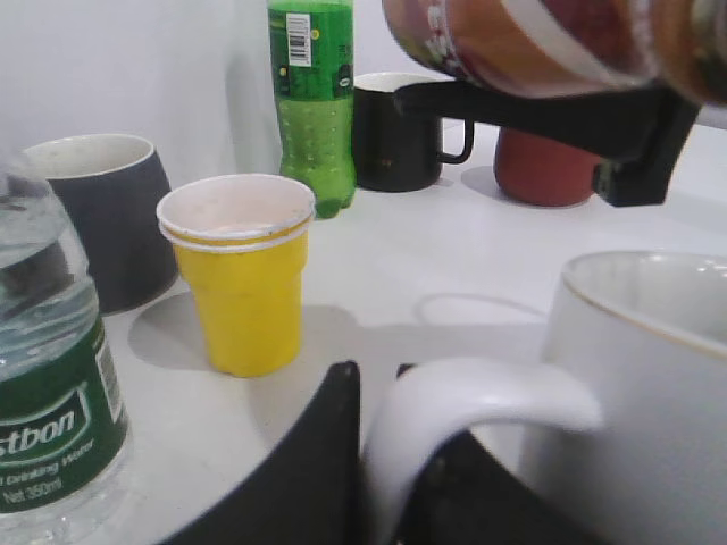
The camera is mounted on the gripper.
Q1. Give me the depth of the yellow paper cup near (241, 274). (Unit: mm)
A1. 241 millimeters.

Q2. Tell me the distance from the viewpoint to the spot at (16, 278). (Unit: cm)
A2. Around 15.7 centimeters.

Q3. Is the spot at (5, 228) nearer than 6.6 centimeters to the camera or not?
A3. No.

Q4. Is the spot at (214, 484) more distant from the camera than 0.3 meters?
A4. No.

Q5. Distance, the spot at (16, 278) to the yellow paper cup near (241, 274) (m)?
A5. Straight line: 0.095 meters.

